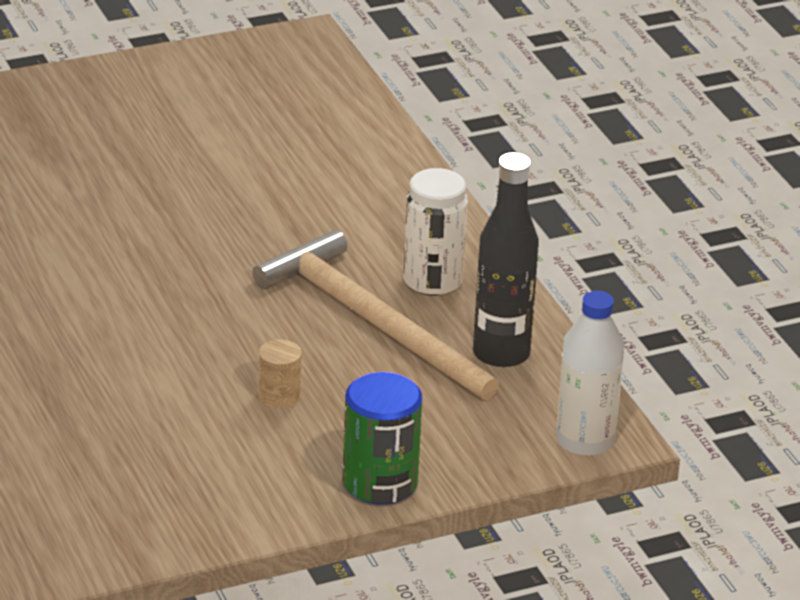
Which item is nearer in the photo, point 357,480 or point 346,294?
point 357,480

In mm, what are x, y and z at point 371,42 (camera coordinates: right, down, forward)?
(-48, -432, 5302)

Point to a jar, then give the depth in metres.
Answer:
(435, 232), 3.284 metres

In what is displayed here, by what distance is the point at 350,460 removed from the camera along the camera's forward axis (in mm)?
3028

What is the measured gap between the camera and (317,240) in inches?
132.56

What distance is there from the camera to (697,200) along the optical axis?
16.210ft

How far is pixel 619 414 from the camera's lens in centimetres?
317.8

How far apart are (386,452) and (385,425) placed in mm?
32

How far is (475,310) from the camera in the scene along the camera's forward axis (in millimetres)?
3228

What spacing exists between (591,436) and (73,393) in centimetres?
52.2

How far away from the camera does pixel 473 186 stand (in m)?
4.949

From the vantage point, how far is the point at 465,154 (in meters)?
5.025

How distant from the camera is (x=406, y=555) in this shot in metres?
4.202

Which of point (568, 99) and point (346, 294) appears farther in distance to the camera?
point (568, 99)

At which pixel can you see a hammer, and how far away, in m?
(371, 308), 3.275 m

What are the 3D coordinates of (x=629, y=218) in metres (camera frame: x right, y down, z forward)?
(0.355, -0.126, 4.891)

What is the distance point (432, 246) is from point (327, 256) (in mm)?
133

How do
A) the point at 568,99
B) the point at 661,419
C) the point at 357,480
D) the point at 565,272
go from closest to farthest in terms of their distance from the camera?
the point at 357,480, the point at 661,419, the point at 565,272, the point at 568,99

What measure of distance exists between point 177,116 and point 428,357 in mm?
551
